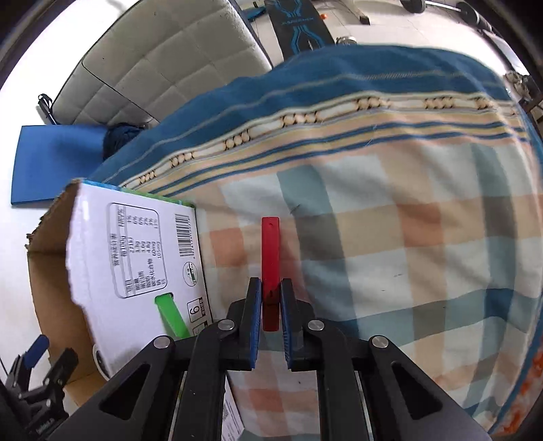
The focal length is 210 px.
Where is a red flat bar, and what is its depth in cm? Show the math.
Location: (270, 251)
Endpoints: (271, 216), (271, 331)
Span in pixels = 331 - 216 = 115 px
Actual span ~ 7.0 cm
Depth = focal length * actual span / span in pixels = 210 * 7.0 / 115 = 12.8 cm
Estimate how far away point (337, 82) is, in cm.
11.3
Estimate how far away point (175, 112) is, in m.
0.17
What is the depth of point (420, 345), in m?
0.11
